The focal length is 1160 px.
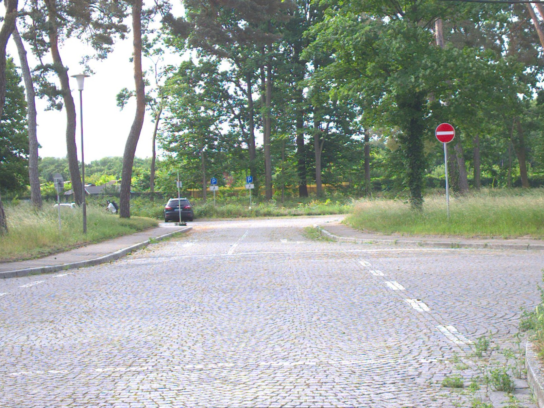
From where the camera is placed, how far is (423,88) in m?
35.9

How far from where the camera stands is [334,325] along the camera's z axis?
1296cm

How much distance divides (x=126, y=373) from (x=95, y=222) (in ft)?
94.9

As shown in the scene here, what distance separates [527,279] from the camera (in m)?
18.3

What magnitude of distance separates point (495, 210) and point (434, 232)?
2.52 metres

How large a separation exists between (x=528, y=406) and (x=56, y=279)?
15.1 metres

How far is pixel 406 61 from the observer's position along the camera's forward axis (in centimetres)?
3566

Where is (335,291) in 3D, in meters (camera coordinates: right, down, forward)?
(0.94, 1.28, 17.11)

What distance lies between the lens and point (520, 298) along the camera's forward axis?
15378mm

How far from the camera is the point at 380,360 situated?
10.2 m

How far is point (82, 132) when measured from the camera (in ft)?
203

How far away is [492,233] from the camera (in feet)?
107

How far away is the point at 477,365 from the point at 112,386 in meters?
3.10

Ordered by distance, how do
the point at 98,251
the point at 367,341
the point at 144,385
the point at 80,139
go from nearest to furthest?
1. the point at 144,385
2. the point at 367,341
3. the point at 98,251
4. the point at 80,139

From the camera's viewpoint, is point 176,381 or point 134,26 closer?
point 176,381

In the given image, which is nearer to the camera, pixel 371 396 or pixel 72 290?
pixel 371 396

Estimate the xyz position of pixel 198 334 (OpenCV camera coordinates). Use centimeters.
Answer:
(-78, 138, 1241)

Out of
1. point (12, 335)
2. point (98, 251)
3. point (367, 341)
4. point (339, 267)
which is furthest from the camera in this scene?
point (98, 251)

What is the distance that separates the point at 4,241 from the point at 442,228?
12.7 metres

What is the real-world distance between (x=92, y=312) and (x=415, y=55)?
81.2 ft

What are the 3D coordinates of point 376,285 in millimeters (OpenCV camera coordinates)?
(1631, 1254, 18153)

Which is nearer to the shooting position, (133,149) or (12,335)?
(12,335)

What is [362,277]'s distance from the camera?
64.9ft
